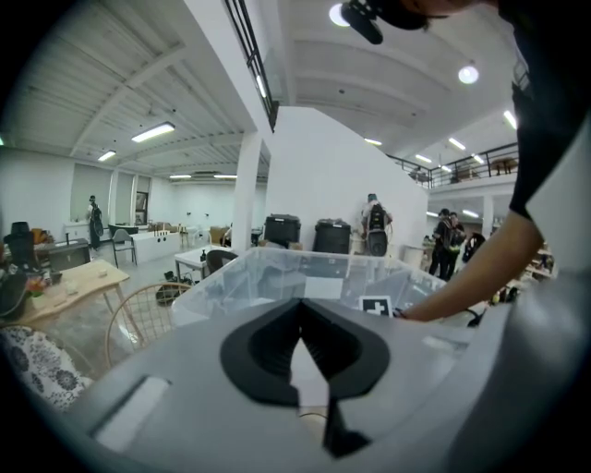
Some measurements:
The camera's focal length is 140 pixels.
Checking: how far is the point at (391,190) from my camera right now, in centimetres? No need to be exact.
285cm
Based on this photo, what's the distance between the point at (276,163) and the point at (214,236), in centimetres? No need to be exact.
384cm
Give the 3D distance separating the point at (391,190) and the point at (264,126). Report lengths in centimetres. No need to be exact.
302cm
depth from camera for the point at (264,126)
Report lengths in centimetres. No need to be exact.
206cm
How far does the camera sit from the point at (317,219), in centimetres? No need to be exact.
288cm
